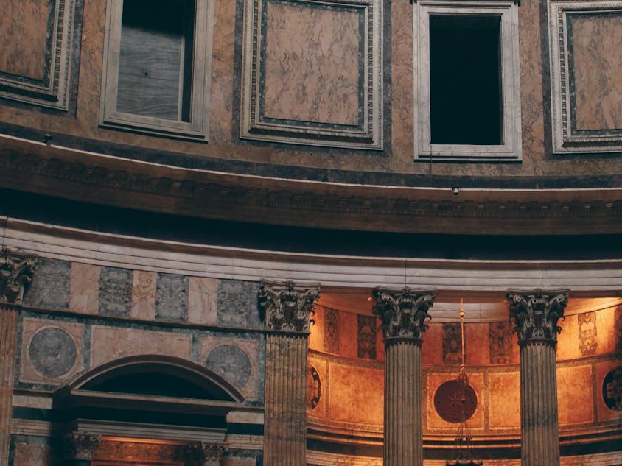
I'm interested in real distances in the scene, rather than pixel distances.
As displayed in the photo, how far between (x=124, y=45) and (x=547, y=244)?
824 cm

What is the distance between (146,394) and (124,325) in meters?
1.33

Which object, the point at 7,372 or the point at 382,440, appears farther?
the point at 382,440

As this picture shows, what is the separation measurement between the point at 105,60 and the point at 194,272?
12.9 ft

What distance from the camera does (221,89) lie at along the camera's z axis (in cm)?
2544

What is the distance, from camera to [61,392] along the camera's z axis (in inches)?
911

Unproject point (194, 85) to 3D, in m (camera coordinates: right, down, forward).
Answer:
(-2.02, -2.57, 25.31)

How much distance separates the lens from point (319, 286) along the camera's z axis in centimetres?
2520

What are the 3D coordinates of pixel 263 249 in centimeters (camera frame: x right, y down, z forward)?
(-81, 29, 2509)

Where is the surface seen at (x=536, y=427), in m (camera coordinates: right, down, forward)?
(3.86, 3.32, 24.74)

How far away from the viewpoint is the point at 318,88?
2591 cm

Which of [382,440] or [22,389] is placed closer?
[22,389]

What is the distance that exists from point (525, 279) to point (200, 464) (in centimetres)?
650

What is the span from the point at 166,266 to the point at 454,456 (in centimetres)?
702

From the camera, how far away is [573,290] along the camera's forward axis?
25320 millimetres

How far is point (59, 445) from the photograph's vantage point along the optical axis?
909 inches

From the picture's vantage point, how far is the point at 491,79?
88.6 ft

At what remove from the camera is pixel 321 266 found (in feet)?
83.0

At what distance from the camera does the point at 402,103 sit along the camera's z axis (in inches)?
1027

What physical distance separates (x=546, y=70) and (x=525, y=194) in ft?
8.67
